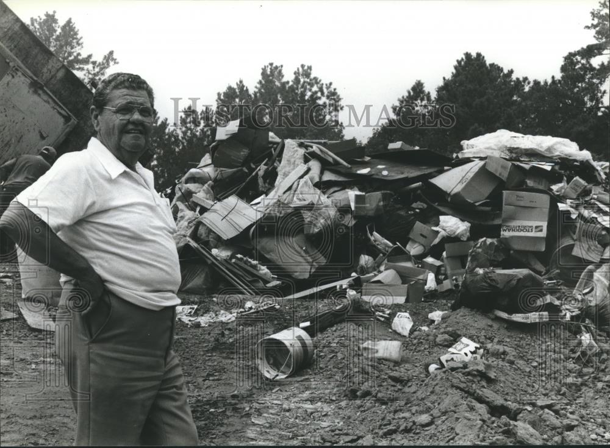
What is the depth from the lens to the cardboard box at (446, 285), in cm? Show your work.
Edges: (437, 287), (454, 283)
Physical size across the line of sight: about 18.6 cm
Apparent size = sqrt((454 - 437)^2 + (287 - 283)^2) = 17 px
Focal length: about 590 px
Distance from the camera = focal length * physical size / apparent size = 590 * 18.6 / 17 = 645.5 cm
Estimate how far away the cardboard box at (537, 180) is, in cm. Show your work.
Edges: (525, 178), (550, 184)
Physical size across the line of sight: about 33.3 cm
Apparent size = sqrt((550 - 525)^2 + (184 - 178)^2) = 26 px
Distance from the camera = focal length * physical size / apparent size = 590 * 33.3 / 26 = 755.7 cm
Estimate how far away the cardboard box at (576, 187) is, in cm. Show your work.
Edges: (583, 179), (566, 198)
Physical size across the line of sight: about 31.7 cm
Apparent size = sqrt((583 - 566)^2 + (198 - 179)^2) = 25 px
Distance from the camera = focal length * physical size / apparent size = 590 * 31.7 / 25 = 748.1 cm
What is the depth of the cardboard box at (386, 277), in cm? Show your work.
Edges: (370, 281), (401, 281)
Physical size across the line of sight: about 33.0 cm
Apparent size = 401 - 370 = 31 px
Distance from the camera = focal length * physical size / apparent size = 590 * 33.0 / 31 = 628.1 cm
